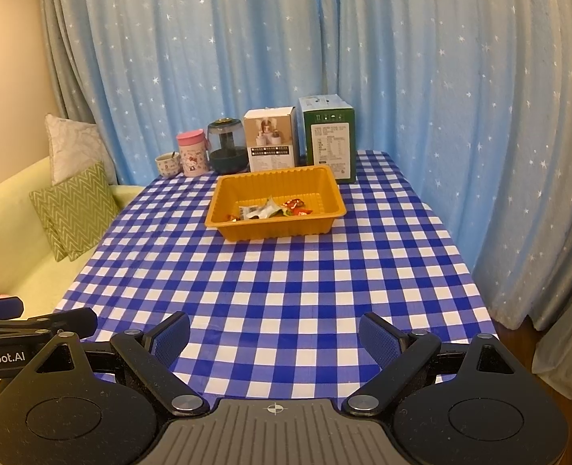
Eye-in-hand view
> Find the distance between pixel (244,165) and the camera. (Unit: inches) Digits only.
36.6
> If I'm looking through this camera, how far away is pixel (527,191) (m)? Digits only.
0.830
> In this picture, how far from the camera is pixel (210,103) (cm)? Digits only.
111.5
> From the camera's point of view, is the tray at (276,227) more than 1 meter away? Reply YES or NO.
NO
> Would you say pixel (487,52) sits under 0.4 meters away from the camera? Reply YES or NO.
NO
